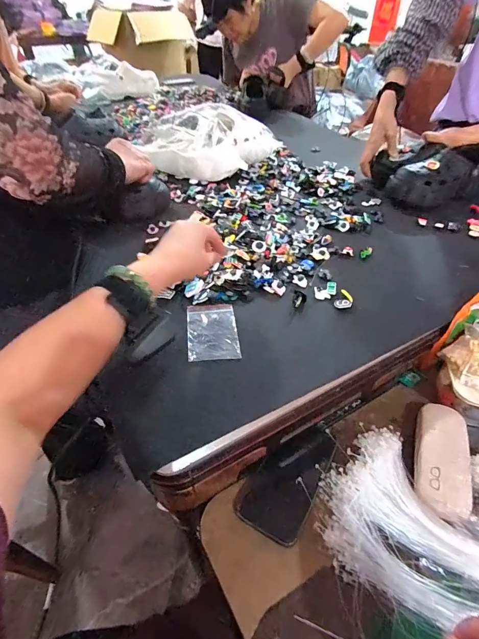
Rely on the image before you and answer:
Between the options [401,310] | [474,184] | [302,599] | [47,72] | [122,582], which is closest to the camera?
[302,599]

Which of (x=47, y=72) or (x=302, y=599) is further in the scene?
(x=47, y=72)

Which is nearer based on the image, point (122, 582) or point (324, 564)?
point (324, 564)

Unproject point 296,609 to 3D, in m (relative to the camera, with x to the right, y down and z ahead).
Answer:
(0.060, 0.307, 0.363)

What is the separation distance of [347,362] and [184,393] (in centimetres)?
22.3

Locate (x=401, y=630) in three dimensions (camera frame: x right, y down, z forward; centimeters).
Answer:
(15.9, 30.5, 33.6)

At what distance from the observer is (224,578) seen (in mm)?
388

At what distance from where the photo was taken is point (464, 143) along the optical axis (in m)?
0.783

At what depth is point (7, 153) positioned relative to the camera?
0.347 m

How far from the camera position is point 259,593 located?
1.231ft

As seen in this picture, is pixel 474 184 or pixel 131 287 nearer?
pixel 131 287

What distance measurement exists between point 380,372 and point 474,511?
0.192 meters

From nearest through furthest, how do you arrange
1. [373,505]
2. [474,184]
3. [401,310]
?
[373,505], [401,310], [474,184]

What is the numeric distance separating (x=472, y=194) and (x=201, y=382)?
71.8 centimetres

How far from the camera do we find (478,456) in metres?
0.449

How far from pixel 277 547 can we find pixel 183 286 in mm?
382

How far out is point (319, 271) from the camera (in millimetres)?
601

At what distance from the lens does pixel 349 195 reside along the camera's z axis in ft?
2.684

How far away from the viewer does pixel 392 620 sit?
0.343 metres

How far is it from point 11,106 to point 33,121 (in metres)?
0.022

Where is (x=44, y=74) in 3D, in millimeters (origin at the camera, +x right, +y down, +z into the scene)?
(-770, -963, 1351)

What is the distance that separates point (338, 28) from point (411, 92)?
1.206ft

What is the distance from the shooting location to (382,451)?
434mm
